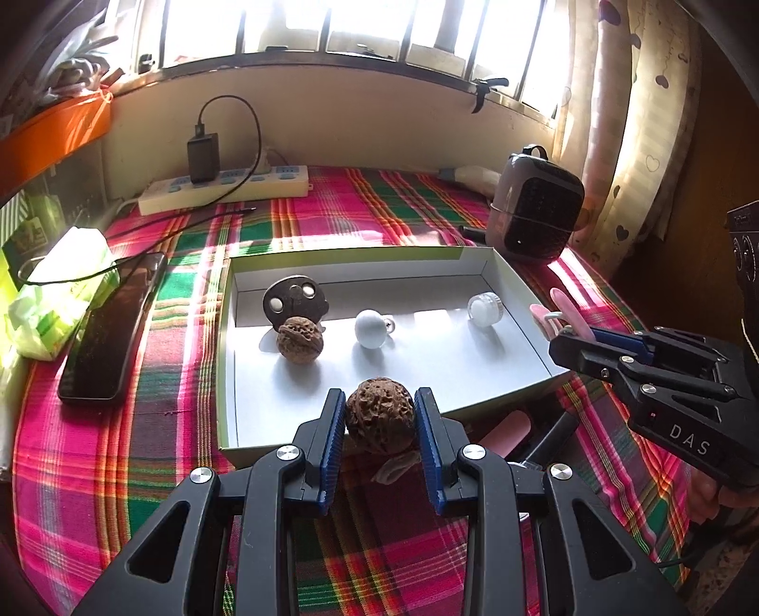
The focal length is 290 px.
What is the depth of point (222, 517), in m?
0.058
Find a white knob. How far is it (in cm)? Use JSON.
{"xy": [371, 329], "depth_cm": 19.2}
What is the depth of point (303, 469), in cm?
7.3
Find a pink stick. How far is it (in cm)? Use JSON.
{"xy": [567, 312], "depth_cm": 13.8}
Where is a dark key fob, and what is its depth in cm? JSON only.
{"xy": [294, 299], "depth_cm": 19.7}
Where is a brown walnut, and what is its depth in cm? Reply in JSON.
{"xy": [379, 415], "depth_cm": 10.3}
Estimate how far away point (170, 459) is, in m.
0.123
